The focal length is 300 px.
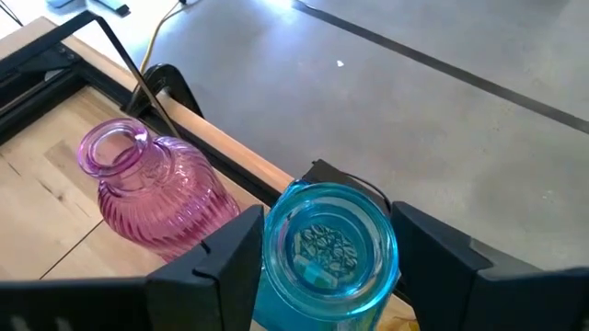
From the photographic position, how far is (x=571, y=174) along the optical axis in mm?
1221

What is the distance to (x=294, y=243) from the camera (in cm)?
10.5

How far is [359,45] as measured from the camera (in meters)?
1.645

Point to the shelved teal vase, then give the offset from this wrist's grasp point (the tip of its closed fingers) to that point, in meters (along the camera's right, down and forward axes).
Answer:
[327, 248], offset (-0.001, 0.011, -0.005)

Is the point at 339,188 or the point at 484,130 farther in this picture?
the point at 484,130

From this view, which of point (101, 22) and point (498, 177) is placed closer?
point (101, 22)

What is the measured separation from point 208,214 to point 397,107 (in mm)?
1394

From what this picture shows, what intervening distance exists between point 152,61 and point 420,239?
6.208ft

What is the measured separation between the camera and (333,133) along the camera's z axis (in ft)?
4.508

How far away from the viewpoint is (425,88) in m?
1.472

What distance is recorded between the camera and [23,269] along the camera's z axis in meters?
0.272

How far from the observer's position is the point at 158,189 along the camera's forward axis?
0.145 meters

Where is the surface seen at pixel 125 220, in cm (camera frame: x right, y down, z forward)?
(-8.6, 2.7, 14.6)

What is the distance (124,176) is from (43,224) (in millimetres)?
248

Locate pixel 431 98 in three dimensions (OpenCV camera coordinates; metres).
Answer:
(0.633, -0.324, 1.443)

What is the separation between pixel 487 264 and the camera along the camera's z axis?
0.062 m

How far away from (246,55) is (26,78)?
54.12 inches

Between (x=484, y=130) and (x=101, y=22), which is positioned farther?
(x=484, y=130)
